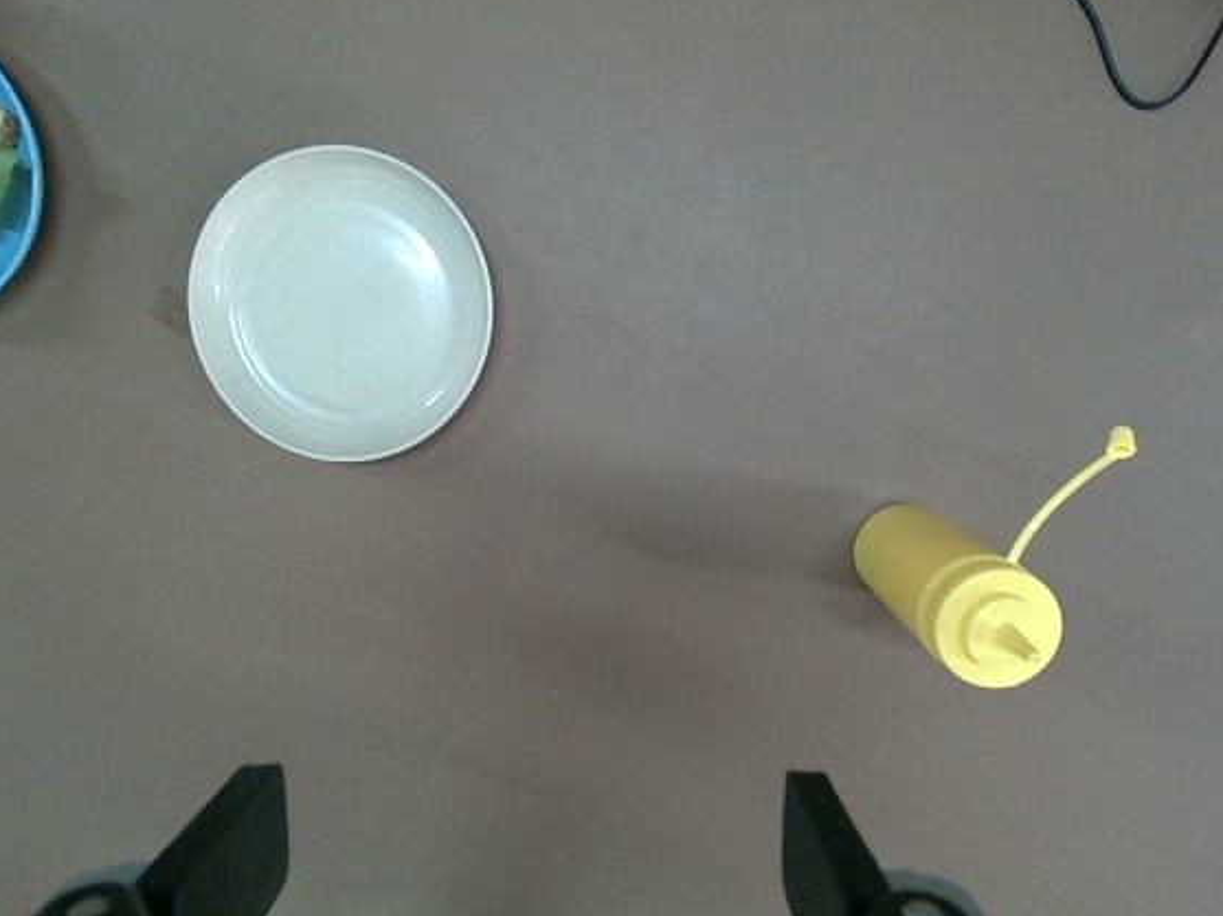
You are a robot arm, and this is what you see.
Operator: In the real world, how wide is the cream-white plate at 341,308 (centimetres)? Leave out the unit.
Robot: 19.8
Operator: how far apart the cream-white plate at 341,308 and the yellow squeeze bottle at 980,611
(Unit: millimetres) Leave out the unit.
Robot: 424
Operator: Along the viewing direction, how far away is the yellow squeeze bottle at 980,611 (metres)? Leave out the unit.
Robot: 0.403
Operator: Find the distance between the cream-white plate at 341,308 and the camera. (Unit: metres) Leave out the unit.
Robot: 0.561
